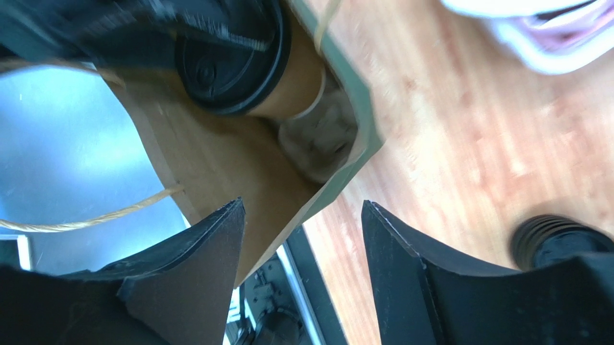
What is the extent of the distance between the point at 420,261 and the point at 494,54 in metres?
0.42

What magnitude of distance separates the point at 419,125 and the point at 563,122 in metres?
0.18

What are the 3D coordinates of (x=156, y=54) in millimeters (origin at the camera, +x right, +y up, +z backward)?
(-94, 75, -197)

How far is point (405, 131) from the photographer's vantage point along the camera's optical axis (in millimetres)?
416

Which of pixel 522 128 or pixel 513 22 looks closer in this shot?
pixel 513 22

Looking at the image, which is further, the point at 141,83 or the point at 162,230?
the point at 162,230

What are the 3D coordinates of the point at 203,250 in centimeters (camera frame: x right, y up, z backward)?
(-2.9, -2.3, -8.9)

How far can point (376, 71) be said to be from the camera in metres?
0.41

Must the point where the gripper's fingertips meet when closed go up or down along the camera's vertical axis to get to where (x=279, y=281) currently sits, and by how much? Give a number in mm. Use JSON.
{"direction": "down", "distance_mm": 146}

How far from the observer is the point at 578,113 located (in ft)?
1.26

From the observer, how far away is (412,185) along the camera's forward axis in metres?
0.42

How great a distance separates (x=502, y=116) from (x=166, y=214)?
49.1 centimetres

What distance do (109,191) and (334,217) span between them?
352 millimetres

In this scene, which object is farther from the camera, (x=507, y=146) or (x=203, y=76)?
(x=507, y=146)

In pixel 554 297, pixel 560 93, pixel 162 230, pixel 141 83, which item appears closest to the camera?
pixel 554 297

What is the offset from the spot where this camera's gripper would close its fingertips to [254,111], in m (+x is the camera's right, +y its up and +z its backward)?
(-0.032, 0.057, -0.059)

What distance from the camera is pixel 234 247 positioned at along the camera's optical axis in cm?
12.5

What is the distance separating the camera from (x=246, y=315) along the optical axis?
18.40 inches

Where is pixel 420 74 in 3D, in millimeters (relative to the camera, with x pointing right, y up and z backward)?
(155, 128, -406)

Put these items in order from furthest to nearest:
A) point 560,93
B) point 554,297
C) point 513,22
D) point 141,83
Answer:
point 560,93 → point 513,22 → point 141,83 → point 554,297

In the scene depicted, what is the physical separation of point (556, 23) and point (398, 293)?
318 millimetres

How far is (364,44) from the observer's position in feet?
1.35

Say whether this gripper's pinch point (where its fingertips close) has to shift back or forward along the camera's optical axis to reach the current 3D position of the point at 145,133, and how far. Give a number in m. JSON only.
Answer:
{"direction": "forward", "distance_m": 0.038}

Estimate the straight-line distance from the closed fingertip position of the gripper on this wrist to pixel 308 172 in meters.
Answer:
0.27

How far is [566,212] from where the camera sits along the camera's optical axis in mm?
396

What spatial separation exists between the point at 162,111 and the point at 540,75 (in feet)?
1.44

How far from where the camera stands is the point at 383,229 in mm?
104
